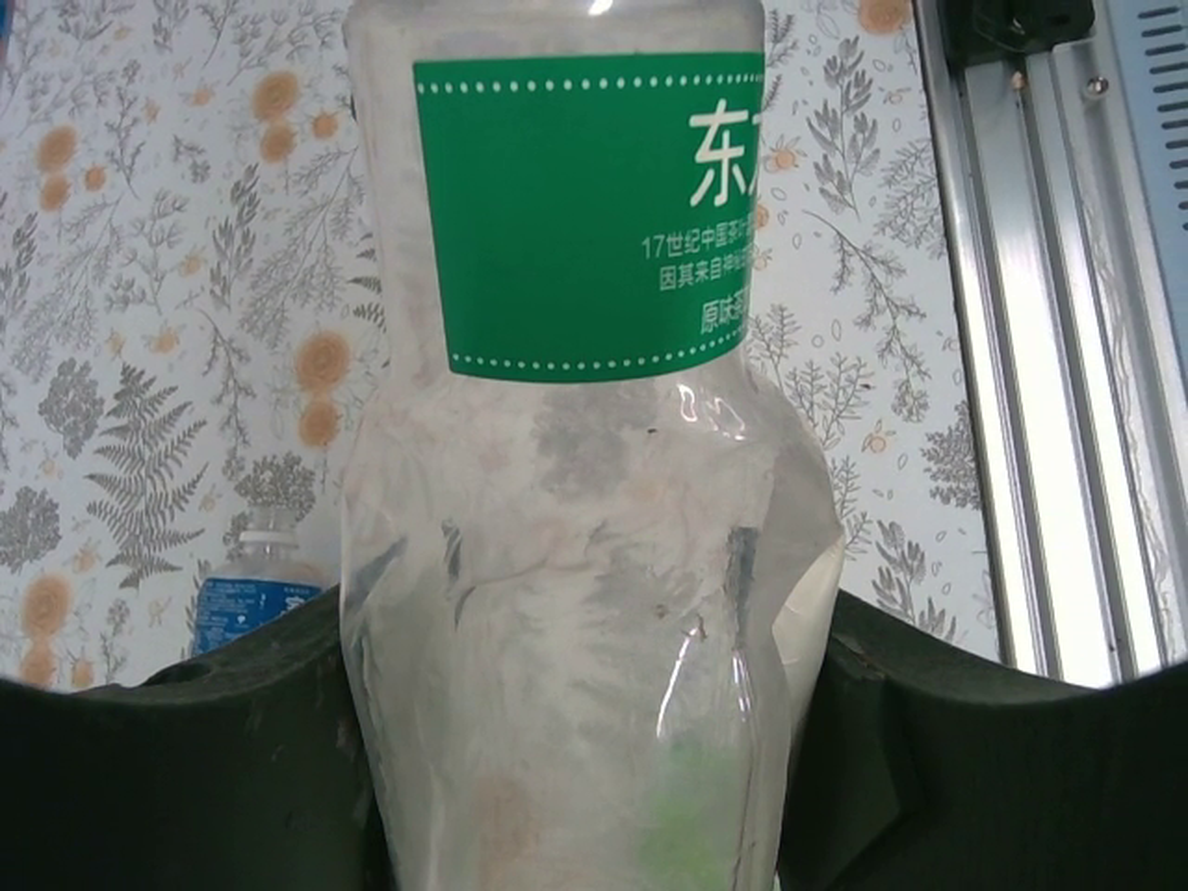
Tell me how wide the green label at column 591, row 177 is. Report lengths in inches.
Just about 1.2 in.
Depth of the green label at column 591, row 177 from the viewer (inches)?
The depth is 2.4 in.
